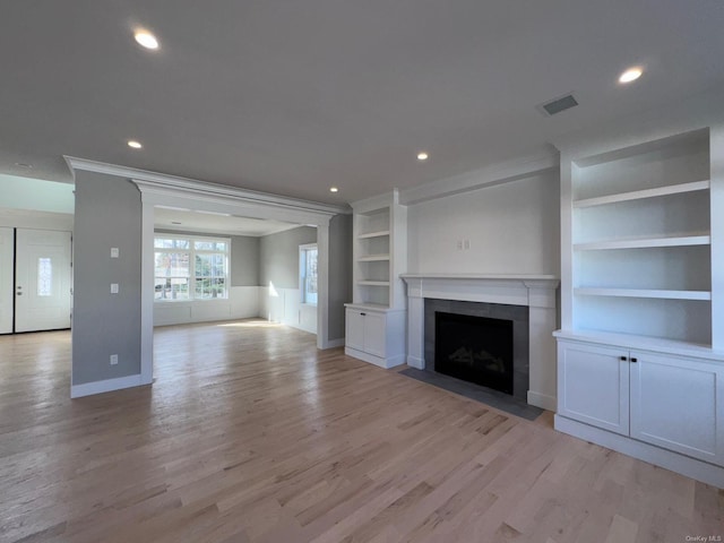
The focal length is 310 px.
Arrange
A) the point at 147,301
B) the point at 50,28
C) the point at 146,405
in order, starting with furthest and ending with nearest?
1. the point at 147,301
2. the point at 146,405
3. the point at 50,28

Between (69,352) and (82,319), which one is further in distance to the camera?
(69,352)

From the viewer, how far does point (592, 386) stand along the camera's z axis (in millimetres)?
2537

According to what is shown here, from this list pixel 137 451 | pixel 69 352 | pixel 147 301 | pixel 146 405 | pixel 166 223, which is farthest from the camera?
pixel 166 223

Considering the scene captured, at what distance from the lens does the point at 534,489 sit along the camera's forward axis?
1977 mm

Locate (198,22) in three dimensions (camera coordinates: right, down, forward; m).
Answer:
(-0.80, -1.21, 1.50)

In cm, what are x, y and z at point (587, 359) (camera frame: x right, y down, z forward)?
(187, 73, 256)

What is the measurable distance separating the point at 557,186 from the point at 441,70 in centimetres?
210

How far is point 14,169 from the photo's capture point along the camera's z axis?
12.1ft

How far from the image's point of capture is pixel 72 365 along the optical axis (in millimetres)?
3410

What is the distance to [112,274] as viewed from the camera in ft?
12.0

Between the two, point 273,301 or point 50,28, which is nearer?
point 50,28

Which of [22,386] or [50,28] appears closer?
[50,28]

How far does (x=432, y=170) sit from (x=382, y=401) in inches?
106

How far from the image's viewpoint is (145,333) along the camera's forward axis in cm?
386

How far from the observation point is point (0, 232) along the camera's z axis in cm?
652

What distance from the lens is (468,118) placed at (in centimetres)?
243

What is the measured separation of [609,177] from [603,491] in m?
2.53

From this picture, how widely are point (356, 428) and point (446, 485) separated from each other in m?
0.95

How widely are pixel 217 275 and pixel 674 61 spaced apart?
9.62 metres

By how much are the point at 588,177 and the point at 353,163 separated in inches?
91.4

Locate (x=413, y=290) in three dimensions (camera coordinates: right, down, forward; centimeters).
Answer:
(76, 28, 457)

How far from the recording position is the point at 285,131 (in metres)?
2.67
